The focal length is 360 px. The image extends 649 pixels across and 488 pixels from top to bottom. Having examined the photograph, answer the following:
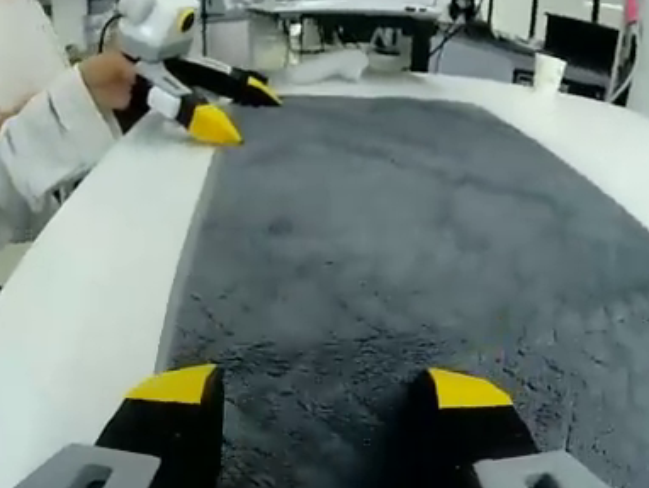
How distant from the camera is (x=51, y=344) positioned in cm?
12.4

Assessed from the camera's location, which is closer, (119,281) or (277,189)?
(119,281)

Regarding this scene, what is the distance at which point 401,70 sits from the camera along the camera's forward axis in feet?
2.090

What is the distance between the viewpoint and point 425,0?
17.44 inches

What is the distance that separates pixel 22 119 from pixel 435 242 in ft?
1.364

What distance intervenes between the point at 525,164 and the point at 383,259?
206 mm

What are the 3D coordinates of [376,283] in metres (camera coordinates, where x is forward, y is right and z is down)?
(0.167, 0.024, 0.018)

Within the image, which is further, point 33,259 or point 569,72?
point 569,72

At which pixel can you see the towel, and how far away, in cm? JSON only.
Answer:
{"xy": [425, 278], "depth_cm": 17.0}

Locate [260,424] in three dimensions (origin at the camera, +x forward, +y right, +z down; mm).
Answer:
(110, -21, 61)

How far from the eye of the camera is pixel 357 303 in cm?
15.6

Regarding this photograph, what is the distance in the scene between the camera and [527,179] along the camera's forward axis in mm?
263

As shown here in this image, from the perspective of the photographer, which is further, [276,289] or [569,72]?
[569,72]

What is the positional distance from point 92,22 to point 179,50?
6.778m

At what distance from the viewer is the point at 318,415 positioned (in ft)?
0.372

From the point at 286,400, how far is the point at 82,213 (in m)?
0.193

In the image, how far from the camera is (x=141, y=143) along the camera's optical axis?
30.8 centimetres

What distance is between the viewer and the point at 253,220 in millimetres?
205
